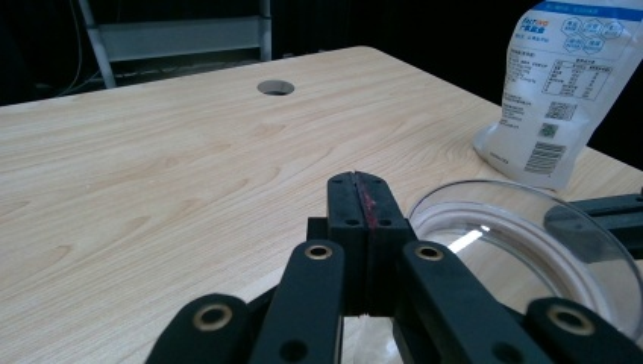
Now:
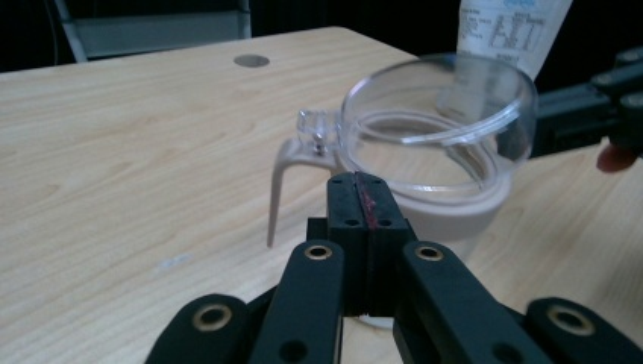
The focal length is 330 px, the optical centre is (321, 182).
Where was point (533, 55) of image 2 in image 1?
[594, 104]
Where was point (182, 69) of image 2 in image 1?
[204, 97]
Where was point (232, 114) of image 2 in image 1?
[256, 155]
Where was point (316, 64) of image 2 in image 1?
[343, 92]
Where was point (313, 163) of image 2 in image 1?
hidden
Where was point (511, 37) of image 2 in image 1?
[570, 84]
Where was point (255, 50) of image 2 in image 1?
[280, 75]
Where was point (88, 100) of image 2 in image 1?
[106, 136]
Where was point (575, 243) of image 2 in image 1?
out of view
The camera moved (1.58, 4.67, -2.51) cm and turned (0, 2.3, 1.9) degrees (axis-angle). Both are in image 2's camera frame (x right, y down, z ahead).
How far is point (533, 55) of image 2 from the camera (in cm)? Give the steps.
Same point in image 1: (594, 104)
Lens distortion: small
Without the rotation = (594, 104) rotated by (0, -2.3, -1.9) degrees = (570, 98)
Disparity in y = 98 − 55 = 43 px
Pixels from centre = 98 − 182 = -84 px
Depth = (focal length × move down − pixels from centre × move ahead) ÷ disparity = (330 × 4.67 − (-84) × (-2.51)) ÷ 43 = (1541.1 − 210.84) ÷ 43 = 1330.26 ÷ 43 = 30.9 cm
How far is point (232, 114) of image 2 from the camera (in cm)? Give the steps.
Same point in image 1: (256, 155)
Lens distortion: small
Without the rotation = (256, 155) rotated by (0, -2.3, -1.9) degrees = (241, 157)
Disparity in y = 157 − 114 = 43 px
Pixels from centre = 157 − 182 = -25 px
Depth = (focal length × move down − pixels from centre × move ahead) ÷ disparity = (330 × 4.67 − (-25) × (-2.51)) ÷ 43 = (1541.1 − 62.75) ÷ 43 = 1478.35 ÷ 43 = 34.4 cm
